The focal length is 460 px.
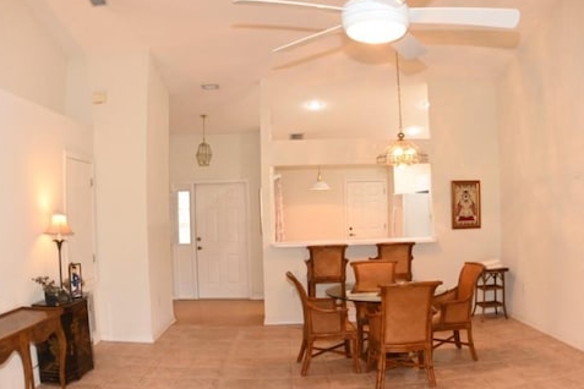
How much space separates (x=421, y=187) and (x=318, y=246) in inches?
129

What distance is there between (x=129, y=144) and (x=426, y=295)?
3573 mm

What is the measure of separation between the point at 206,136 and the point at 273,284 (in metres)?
3.22

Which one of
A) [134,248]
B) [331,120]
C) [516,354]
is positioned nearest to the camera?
[516,354]

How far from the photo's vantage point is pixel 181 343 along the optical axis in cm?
516

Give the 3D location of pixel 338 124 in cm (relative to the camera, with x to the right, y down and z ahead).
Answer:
(80, -120, 779)

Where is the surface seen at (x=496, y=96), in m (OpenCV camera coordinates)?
(2.70, -1.30, 5.97)

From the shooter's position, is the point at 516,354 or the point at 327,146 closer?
the point at 516,354

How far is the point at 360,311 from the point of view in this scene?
13.5 feet

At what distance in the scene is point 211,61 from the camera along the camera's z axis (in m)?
5.38

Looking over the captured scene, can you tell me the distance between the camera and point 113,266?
17.0 ft

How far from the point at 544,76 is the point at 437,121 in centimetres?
143

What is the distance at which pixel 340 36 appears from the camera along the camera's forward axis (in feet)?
16.5

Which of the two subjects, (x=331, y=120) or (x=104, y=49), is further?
(x=331, y=120)

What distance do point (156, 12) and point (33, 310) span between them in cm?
287

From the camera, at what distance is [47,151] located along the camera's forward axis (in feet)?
14.2

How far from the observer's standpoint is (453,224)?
5.97 meters

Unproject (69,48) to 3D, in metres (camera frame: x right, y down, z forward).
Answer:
(-2.42, -1.59, 5.07)

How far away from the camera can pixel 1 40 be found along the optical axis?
411cm

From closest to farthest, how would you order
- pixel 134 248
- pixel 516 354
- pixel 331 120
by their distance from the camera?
pixel 516 354 < pixel 134 248 < pixel 331 120

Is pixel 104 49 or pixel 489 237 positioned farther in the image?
pixel 489 237

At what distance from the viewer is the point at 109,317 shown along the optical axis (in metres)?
5.22

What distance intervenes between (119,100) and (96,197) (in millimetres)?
1111
